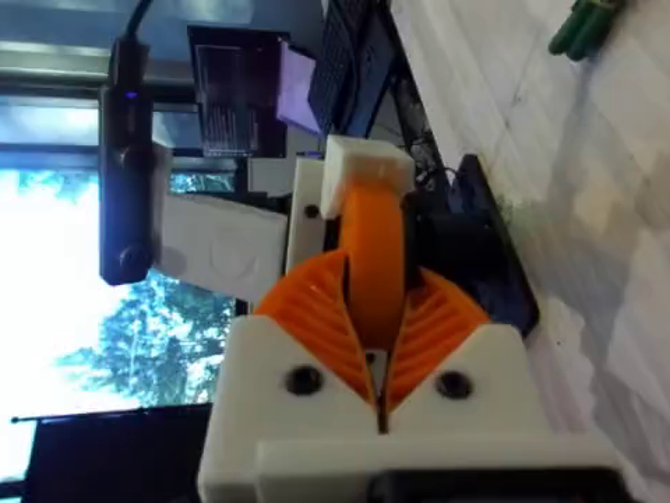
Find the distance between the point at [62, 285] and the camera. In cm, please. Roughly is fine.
341 cm
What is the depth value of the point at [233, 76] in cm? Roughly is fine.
199 cm
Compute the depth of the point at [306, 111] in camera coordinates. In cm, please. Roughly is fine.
190 cm
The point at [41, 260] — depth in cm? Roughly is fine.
344 cm
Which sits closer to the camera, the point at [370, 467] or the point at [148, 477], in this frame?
the point at [370, 467]
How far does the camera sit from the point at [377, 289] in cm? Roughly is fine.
18 cm
